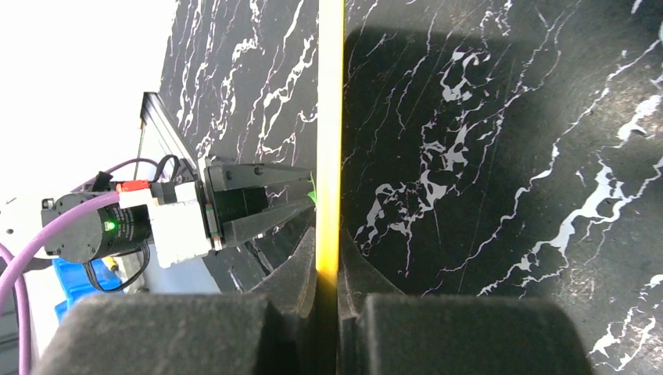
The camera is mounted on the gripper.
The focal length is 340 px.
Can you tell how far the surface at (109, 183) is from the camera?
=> 35.3 centimetres
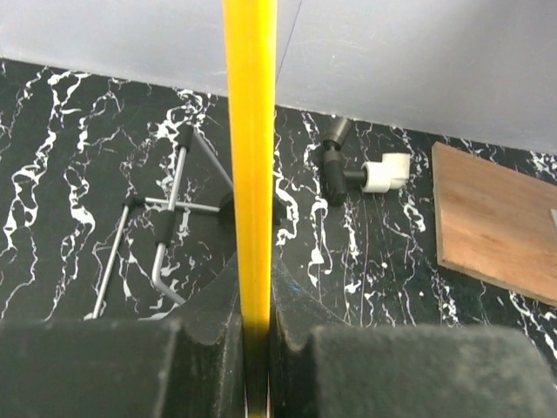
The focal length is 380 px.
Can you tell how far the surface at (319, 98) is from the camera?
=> 55.5 centimetres
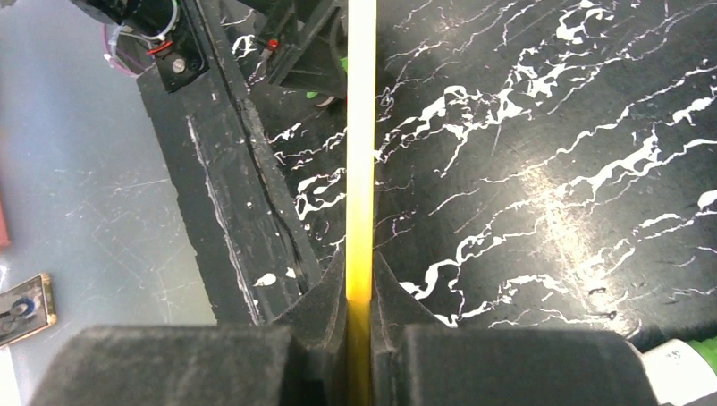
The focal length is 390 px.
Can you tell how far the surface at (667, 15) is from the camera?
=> 32.1 centimetres
